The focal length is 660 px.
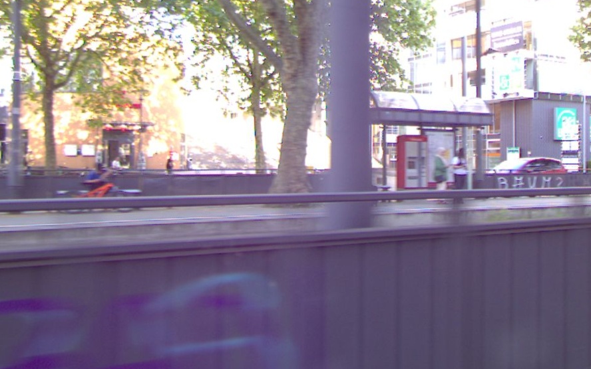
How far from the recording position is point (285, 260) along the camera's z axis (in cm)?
943

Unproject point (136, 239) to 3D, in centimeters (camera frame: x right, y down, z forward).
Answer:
(-274, 89, 1169)

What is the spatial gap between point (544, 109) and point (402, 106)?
39.7 meters

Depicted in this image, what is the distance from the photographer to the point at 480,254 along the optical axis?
990 cm

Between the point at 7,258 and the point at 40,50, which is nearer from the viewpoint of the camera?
the point at 7,258

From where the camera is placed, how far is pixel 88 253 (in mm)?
10151

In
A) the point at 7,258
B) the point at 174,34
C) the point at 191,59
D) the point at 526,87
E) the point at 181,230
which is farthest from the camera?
the point at 526,87

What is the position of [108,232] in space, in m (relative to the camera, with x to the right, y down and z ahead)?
(-3.15, 0.77, 11.48)

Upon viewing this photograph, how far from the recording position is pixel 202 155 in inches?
2569

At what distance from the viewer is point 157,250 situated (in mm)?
10456

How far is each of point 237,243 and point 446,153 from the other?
1129 cm

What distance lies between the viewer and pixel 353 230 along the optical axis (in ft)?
8.27

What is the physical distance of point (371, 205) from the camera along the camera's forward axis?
2.37 metres

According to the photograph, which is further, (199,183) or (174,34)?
(174,34)

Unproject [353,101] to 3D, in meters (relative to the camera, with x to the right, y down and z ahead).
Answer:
(0.23, -0.31, 2.54)

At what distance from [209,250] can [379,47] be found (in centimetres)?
831

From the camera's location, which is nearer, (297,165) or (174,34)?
(297,165)

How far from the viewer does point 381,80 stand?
2.55m

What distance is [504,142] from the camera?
5513 cm

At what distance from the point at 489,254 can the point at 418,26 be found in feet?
85.8

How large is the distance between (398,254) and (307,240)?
223 centimetres

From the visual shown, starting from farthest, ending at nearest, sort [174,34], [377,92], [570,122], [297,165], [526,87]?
[526,87] → [570,122] → [174,34] → [297,165] → [377,92]

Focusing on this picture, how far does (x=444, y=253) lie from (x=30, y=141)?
49.6 metres
